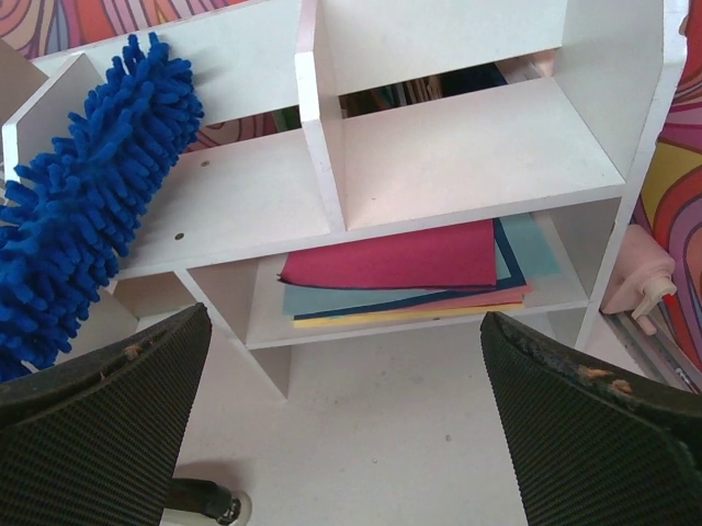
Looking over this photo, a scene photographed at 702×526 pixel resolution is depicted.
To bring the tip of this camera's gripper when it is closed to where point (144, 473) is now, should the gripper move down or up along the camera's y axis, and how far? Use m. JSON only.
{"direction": "down", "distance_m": 0.033}

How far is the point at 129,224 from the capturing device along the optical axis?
0.292m

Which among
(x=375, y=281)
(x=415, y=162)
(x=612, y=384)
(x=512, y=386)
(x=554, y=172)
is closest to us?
(x=612, y=384)

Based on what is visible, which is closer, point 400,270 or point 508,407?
point 508,407

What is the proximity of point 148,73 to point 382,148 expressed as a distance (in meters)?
0.181

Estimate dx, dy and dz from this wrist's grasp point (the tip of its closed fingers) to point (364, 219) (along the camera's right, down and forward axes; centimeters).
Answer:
(1.2, -5.1, 15.3)

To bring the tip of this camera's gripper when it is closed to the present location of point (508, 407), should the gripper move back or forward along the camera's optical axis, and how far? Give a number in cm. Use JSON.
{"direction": "back", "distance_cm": 2.3}

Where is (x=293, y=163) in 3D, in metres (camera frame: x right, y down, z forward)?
(-0.048, -0.088, 0.368)

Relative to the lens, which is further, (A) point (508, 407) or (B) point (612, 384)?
(A) point (508, 407)

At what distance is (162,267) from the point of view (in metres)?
0.328

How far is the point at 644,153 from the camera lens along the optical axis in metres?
0.255

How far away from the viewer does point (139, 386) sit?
10.1cm

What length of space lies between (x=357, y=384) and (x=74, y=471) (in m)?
0.435

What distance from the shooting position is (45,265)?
0.799ft

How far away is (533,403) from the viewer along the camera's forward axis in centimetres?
10.9

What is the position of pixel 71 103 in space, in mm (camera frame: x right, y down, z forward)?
(-204, -120, 315)

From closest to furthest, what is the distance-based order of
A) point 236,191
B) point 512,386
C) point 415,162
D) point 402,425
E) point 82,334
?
point 512,386, point 415,162, point 236,191, point 402,425, point 82,334

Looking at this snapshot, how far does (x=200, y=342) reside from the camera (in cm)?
14.0

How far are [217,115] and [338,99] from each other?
0.367 ft

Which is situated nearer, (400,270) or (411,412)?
(400,270)

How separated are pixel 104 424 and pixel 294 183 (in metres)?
0.280

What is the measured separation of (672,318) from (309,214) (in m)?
0.432

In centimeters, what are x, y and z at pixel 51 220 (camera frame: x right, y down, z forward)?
(-17.5, -2.7, 25.2)

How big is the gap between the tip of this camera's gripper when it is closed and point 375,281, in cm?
26.3

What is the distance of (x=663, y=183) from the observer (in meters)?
0.427

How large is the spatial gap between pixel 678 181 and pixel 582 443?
0.432 metres

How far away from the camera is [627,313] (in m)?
0.487
